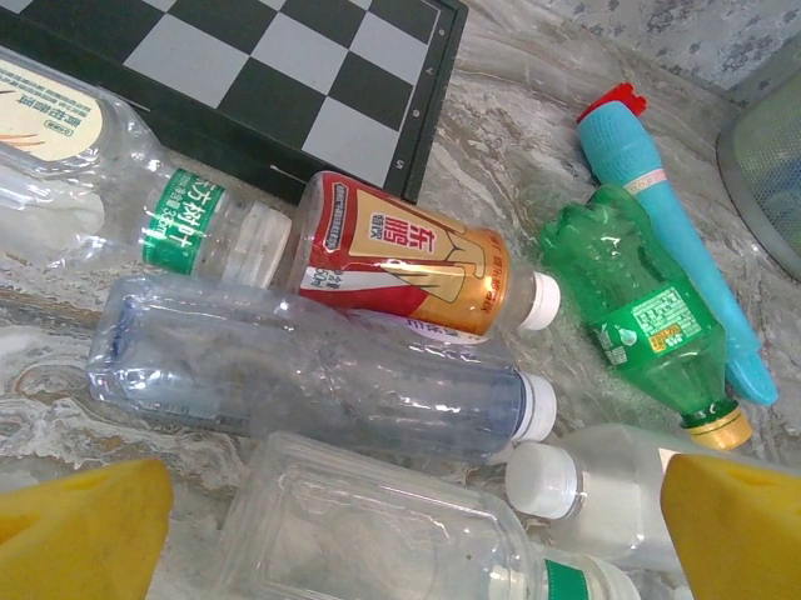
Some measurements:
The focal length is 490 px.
Starting at the camera, which would the arm touch after the shorter straight move, the green bottle at pixel (646, 315) or the red cap at pixel (627, 88)? the green bottle
The red cap at pixel (627, 88) would end up on which side, right or left, if the picture were turned through 360°? right
If you pull the green bottle at pixel (646, 315) toward the centre of the photo, on which side of it are you, right or left? left
Suppose a robot drags the green bottle at pixel (646, 315) a little to the right. Relative to the image, is that away from the centre or toward the centre? away from the centre
